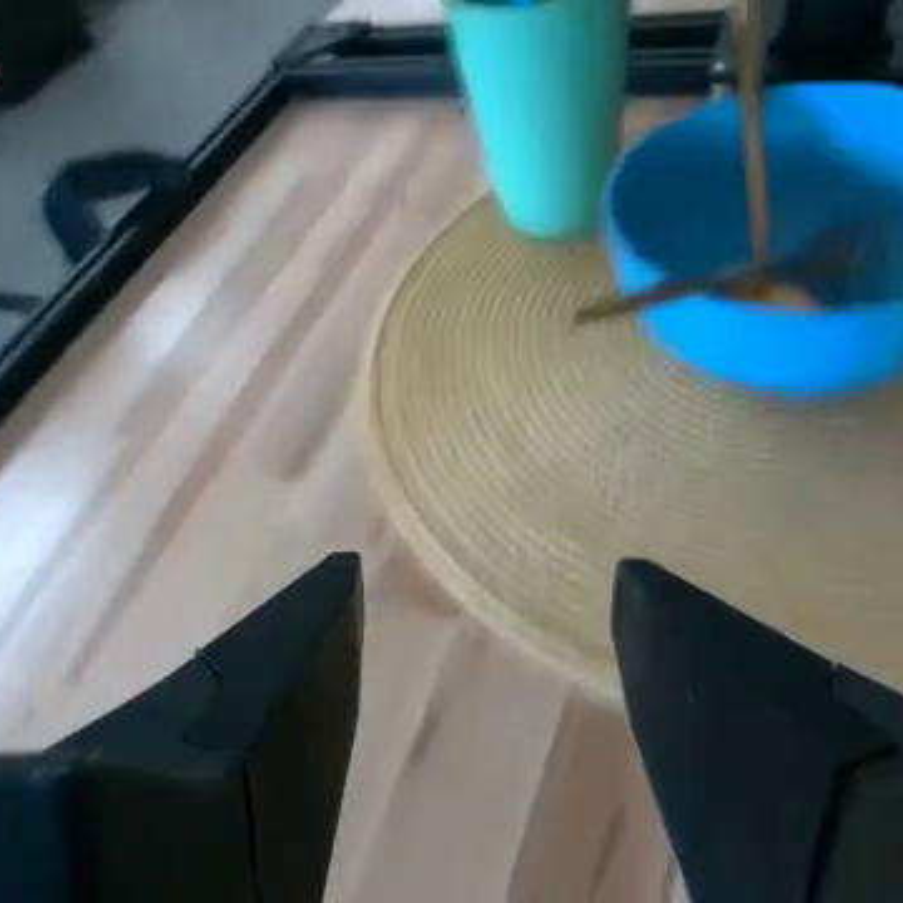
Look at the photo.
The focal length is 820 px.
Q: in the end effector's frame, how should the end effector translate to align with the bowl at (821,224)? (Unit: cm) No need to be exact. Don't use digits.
right sixteen centimetres, then up three centimetres
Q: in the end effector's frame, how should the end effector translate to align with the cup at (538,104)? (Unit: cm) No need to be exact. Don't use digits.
right four centimetres, then up eight centimetres
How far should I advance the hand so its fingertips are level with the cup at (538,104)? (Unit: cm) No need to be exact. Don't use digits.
thirty centimetres
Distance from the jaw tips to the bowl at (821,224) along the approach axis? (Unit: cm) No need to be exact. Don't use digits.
twenty-six centimetres
